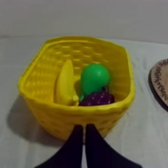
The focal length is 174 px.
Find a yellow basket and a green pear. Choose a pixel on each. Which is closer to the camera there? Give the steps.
Yellow basket: pixel (64, 118), depth ≈ 23.3 cm
Green pear: pixel (95, 78), depth ≈ 36.5 cm
Compare the depths: 23.3 < 36.5
Closer to the camera: yellow basket
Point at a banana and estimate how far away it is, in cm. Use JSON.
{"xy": [65, 84], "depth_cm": 35.5}
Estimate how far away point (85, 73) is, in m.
0.376
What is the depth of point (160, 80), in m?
0.433
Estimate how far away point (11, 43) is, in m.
0.618
